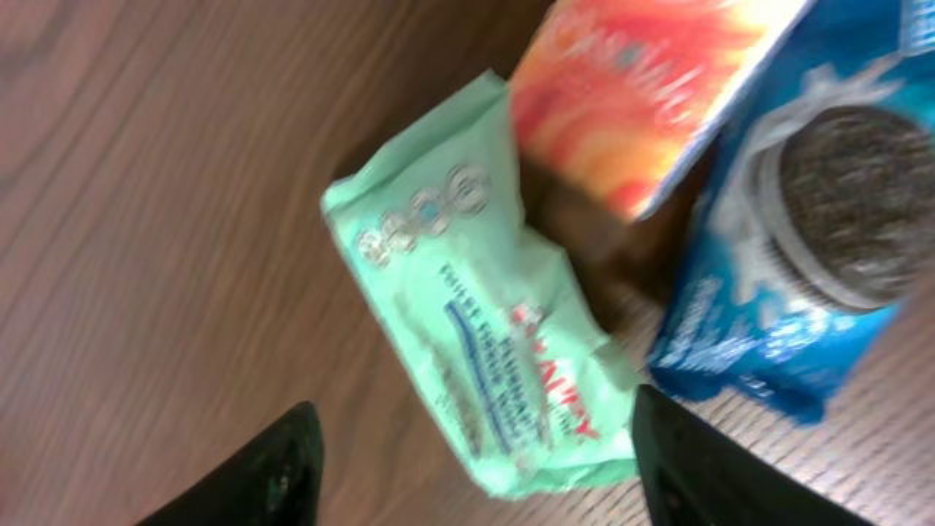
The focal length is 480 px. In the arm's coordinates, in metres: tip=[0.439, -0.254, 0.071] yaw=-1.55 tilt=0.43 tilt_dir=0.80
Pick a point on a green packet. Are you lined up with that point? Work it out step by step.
Green packet: pixel (523, 379)
Spot straight below the gripper: (516, 355)
Gap right in the picture: about 0.002 m
Gap up in the picture: about -0.008 m
Picture right, in the arm's axes = (cos(yaw), sin(yaw)) = (cos(-1.55), sin(-1.55)) = (0.021, -1.000)
Picture up, in the arm's axes = (-sin(yaw), cos(yaw)) = (1.000, 0.021)
Move = gap right * picture right + gap up * picture up = 0.002 * (0.021, -1.000) + (-0.008) * (1.000, 0.021) = (-0.008, -0.002) m
New position = tip + move = (0.439, -0.254) + (-0.008, -0.002) = (0.431, -0.256) m
Distance to move = sqrt((-0.008)^2 + (-0.002)^2) = 0.008 m
Lined up (within 0.02 m)? 0.008 < 0.02, so yes
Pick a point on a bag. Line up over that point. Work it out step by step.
Bag: pixel (810, 253)
Spot straight below the gripper: (516, 355)
Gap right in the picture: about 0.071 m
Gap up in the picture: about 0.035 m
Picture right, in the arm's axes = (cos(yaw), sin(yaw)) = (cos(-1.55), sin(-1.55)) = (0.021, -1.000)
Picture up, in the arm's axes = (-sin(yaw), cos(yaw)) = (1.000, 0.021)
Move = gap right * picture right + gap up * picture up = 0.071 * (0.021, -1.000) + 0.035 * (1.000, 0.021) = (0.036, -0.070) m
New position = tip + move = (0.439, -0.254) + (0.036, -0.070) = (0.475, -0.324) m
Distance to move = sqrt(0.036^2 + (-0.070)^2) = 0.079 m
Lined up before moving (within 0.02 m)? 0.079 >= 0.02, so no
